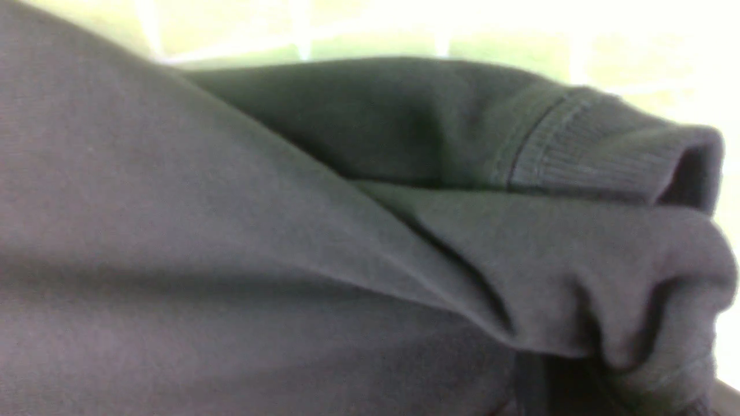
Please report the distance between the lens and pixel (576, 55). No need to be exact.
18 cm.
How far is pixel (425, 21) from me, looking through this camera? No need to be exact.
18 cm.
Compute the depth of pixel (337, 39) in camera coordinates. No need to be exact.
18 cm.
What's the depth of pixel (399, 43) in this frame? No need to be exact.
18 cm.
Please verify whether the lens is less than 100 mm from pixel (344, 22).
No.
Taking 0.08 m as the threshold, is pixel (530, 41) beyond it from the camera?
Yes.
